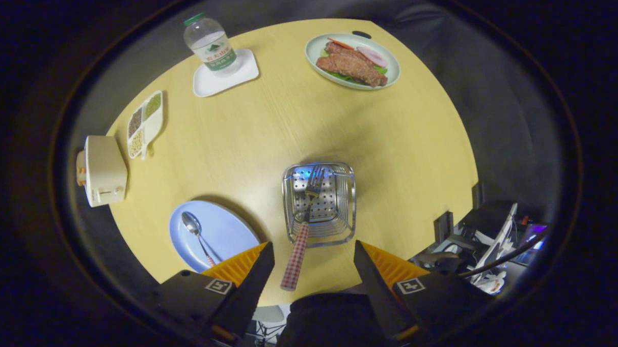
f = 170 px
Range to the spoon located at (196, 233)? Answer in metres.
0.248
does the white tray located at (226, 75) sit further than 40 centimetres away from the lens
no
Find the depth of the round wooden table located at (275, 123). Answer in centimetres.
27.5
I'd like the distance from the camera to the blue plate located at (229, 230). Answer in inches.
10.3
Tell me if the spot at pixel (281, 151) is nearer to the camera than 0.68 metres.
yes
